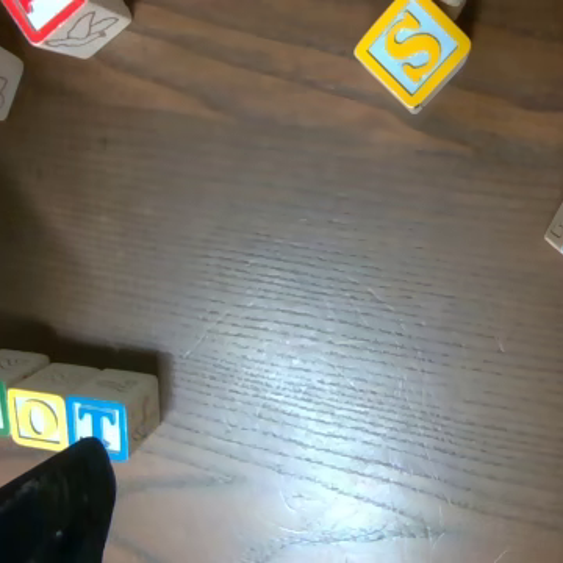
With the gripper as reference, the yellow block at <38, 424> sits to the left.
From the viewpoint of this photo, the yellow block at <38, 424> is 23.5 centimetres away.
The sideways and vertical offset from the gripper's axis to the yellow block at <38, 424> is 14.7 centimetres to the left and 8.8 centimetres down.
